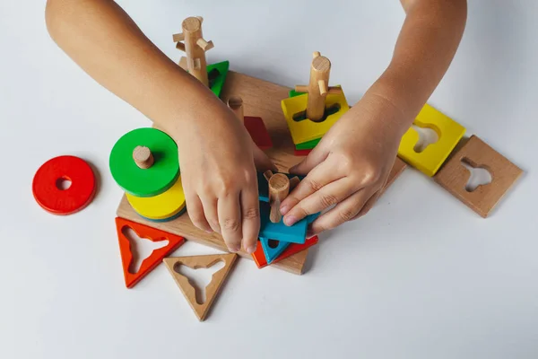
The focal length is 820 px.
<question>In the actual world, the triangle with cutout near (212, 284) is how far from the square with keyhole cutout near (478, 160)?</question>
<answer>10.2 in</answer>
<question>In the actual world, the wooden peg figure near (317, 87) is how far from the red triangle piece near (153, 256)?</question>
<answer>7.7 in</answer>
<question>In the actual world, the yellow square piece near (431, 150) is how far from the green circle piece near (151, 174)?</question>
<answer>9.6 in</answer>
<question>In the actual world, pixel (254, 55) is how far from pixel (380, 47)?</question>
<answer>4.8 in</answer>
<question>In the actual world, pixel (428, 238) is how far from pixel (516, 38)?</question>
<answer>9.0 in</answer>
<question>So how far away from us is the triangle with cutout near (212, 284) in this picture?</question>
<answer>26.6 in</answer>
